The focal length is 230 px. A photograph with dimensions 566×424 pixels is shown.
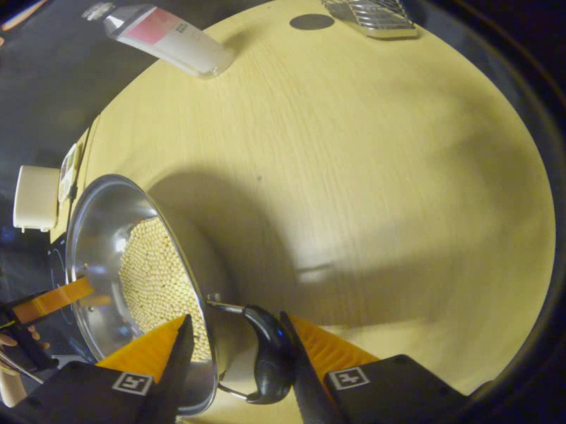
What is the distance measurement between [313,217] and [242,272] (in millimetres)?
80

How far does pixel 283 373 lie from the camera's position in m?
0.088

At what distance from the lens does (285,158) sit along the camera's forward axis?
182mm

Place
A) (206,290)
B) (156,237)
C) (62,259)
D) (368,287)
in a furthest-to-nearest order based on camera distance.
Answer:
(62,259) > (156,237) > (368,287) > (206,290)

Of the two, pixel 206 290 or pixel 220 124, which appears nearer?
pixel 206 290

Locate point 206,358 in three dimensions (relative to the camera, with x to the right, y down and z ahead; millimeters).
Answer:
(-69, 171, 177)

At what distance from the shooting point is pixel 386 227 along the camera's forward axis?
148 mm

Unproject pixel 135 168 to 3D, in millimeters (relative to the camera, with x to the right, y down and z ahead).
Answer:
(-204, -74, 267)

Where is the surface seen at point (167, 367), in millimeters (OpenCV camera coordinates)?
(-44, 75, 64)

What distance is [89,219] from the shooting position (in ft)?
0.657

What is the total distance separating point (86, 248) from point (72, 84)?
0.403m

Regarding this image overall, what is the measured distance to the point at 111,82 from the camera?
298 mm

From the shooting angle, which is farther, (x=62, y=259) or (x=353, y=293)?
(x=62, y=259)

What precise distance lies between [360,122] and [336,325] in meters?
0.176

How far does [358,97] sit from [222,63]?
16.6 cm

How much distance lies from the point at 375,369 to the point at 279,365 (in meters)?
0.051

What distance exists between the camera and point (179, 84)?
9.96 inches

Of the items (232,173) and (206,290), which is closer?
(206,290)

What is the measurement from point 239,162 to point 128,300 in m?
0.261

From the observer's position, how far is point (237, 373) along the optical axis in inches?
6.86

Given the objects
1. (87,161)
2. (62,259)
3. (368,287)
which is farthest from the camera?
(87,161)

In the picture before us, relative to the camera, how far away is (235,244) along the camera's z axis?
0.192 meters

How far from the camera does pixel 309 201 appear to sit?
171mm
